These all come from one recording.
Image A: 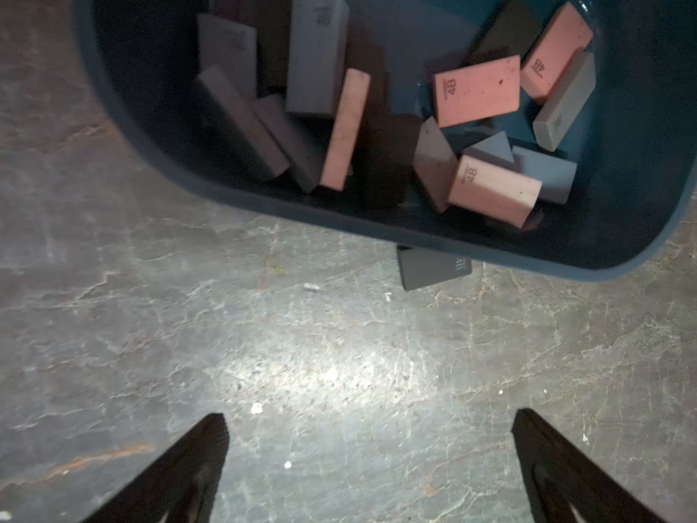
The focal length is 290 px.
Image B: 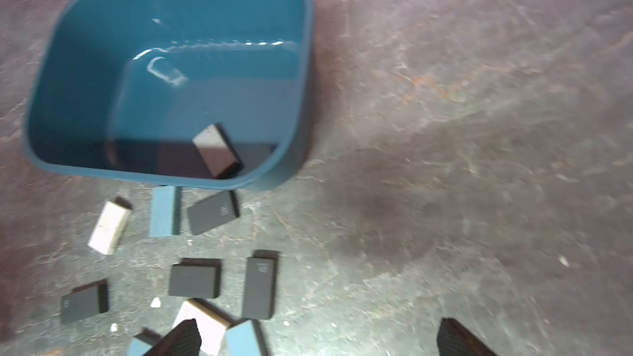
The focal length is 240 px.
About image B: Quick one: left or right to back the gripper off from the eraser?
Right.
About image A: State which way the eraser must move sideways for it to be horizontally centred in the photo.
Left.
